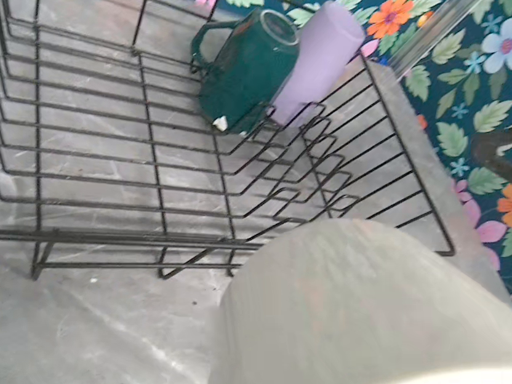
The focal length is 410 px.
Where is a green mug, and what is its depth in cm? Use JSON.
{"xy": [254, 63], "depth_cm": 41.7}
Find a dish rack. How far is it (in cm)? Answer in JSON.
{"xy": [98, 170], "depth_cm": 40.6}
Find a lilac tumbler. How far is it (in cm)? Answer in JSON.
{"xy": [332, 32], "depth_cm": 46.0}
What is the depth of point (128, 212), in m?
0.40
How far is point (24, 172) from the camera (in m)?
0.37
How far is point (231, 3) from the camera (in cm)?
69.1
